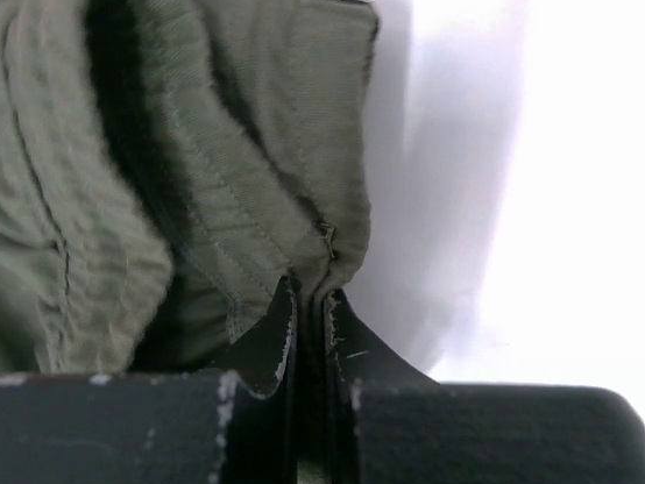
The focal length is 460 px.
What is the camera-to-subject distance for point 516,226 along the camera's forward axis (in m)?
0.149

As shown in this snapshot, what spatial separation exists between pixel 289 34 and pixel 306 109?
0.082ft

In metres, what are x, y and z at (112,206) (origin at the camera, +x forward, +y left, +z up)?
(0.176, 0.085, 0.015)

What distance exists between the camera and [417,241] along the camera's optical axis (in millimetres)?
161

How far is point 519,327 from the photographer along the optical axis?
15.5cm

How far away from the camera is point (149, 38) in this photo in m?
0.161

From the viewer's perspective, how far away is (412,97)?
0.151 meters

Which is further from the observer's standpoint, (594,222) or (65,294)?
(65,294)

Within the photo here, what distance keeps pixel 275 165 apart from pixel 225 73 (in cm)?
3.7

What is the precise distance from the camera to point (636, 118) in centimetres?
13.3

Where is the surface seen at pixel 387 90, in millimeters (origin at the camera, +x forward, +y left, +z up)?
(153, -21, 52)

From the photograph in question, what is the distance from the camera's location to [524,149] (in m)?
0.144

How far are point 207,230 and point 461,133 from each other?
97 mm

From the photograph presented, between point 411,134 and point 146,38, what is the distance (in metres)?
0.103

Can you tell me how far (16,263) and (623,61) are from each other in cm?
24.9

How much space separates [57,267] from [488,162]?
18.7cm

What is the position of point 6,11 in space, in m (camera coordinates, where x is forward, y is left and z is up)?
(0.175, 0.129, 0.094)

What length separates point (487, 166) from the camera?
0.487 ft

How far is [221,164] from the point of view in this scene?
158mm
